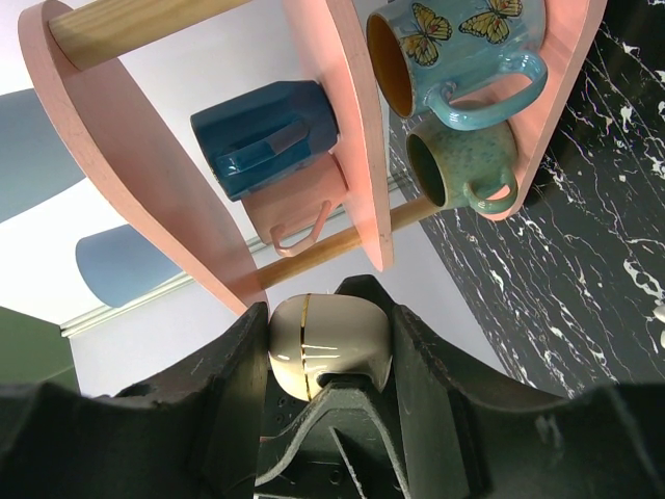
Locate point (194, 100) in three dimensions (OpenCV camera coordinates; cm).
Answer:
(-21.9, -23.7, 62.4)

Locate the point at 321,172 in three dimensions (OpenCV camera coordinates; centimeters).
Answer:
(-1.6, -8.8, 43.9)

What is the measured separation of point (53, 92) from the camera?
0.218 meters

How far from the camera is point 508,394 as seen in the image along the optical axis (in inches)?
1.29

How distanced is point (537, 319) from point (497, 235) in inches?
5.45

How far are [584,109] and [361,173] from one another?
0.647 ft

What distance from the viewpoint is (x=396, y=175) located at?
39.88 inches

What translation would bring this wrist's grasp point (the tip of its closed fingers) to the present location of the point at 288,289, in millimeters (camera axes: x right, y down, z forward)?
(-119, 70, 875)

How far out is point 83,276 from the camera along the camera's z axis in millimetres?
415

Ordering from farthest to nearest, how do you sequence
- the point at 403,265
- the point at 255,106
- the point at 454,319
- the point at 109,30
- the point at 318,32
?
the point at 403,265 → the point at 454,319 → the point at 255,106 → the point at 318,32 → the point at 109,30

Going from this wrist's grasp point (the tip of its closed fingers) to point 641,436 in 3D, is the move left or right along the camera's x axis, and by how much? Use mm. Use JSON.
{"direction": "right", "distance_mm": 25}

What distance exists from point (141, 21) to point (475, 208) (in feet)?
1.001

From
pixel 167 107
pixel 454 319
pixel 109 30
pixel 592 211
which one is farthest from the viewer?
pixel 454 319

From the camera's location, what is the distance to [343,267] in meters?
1.024

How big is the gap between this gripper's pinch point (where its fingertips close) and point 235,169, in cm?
18.7

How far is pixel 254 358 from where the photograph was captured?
9.0cm

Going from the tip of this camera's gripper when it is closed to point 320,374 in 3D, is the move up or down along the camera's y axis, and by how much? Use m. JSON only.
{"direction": "down", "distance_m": 0.021}

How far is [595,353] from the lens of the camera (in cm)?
49.0

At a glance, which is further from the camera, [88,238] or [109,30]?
[88,238]

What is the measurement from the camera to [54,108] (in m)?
0.218

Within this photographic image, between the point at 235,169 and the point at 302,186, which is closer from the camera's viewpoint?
the point at 235,169

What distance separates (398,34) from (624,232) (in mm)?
264

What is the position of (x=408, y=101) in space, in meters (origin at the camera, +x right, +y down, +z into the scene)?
(0.059, -0.125, 0.332)

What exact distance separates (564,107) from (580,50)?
7.9 centimetres

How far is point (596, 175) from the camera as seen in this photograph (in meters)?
0.361

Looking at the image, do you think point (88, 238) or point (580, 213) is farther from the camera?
point (88, 238)

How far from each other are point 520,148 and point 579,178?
6.2cm
